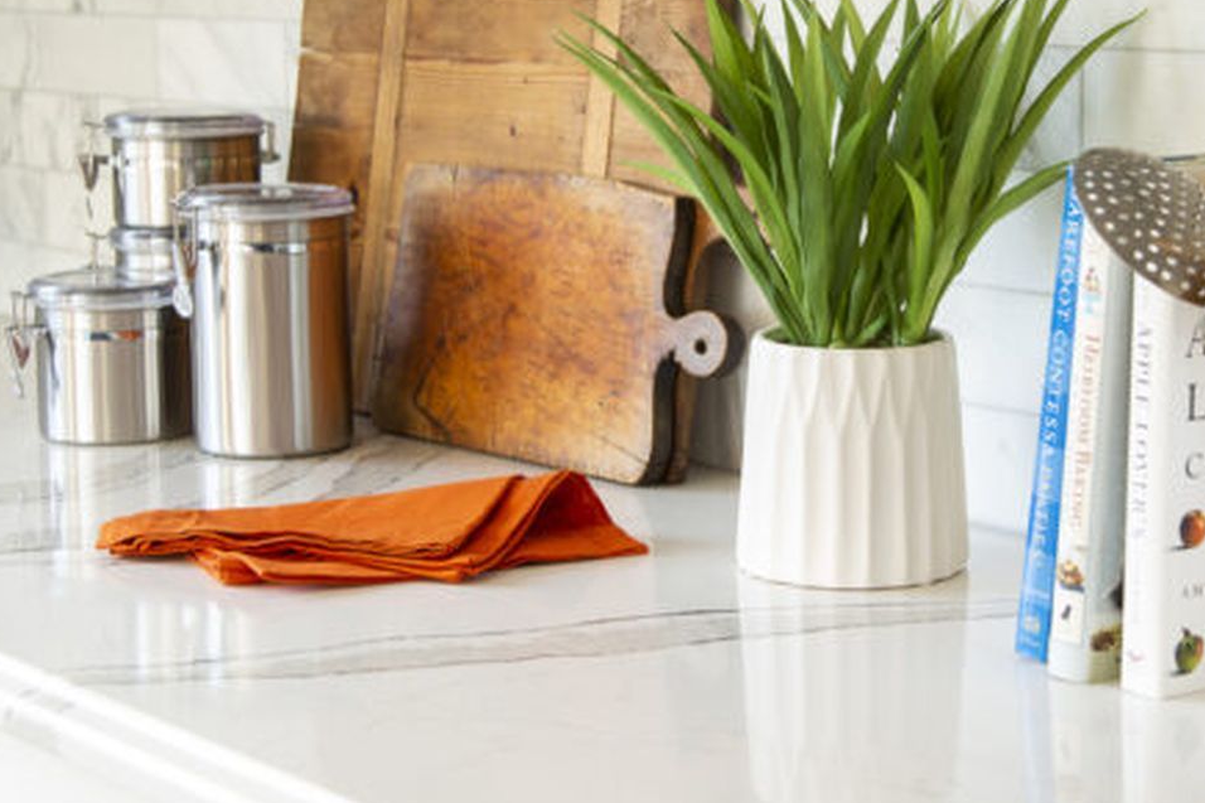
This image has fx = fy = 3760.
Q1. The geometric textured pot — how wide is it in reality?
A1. Roughly 0.12 m

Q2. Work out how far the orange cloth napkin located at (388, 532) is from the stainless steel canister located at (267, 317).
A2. Roughly 0.29 m

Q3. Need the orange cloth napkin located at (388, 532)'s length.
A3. Roughly 0.30 m

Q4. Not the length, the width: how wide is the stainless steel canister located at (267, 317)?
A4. Roughly 0.10 m

